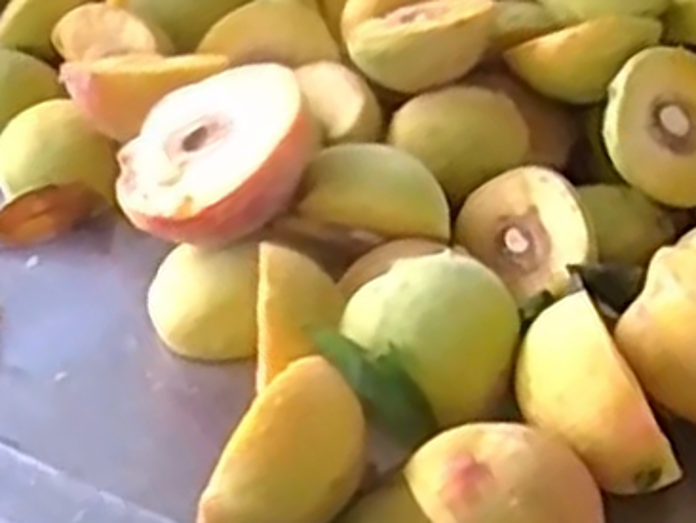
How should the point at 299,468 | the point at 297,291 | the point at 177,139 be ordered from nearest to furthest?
the point at 299,468
the point at 297,291
the point at 177,139

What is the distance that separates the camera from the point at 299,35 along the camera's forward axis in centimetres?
56.7

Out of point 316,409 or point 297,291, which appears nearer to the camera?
point 316,409

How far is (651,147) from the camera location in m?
0.52

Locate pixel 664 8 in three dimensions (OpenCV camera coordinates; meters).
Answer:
(0.128, -0.102, 0.537)

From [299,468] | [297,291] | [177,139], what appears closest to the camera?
[299,468]

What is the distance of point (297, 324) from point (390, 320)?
0.098 feet

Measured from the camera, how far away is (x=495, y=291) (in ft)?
1.42

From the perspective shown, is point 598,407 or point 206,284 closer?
point 598,407

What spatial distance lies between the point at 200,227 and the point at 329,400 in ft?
0.31

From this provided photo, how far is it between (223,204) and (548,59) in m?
0.15

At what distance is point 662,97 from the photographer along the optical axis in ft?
1.70

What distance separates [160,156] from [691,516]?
22.2cm

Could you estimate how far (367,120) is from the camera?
0.53 meters

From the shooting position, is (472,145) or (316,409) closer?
(316,409)

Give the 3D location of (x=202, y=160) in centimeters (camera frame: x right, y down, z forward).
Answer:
(-5.1, -3.5, 47.2)

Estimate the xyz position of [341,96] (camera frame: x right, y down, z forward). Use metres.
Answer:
(-0.003, -0.066, 0.533)

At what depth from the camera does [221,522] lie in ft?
1.26

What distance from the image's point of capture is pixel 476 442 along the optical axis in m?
0.40

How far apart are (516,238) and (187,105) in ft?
0.43

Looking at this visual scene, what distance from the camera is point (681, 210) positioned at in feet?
1.72

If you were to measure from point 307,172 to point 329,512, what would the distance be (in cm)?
13.8

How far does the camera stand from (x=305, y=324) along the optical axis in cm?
42.9
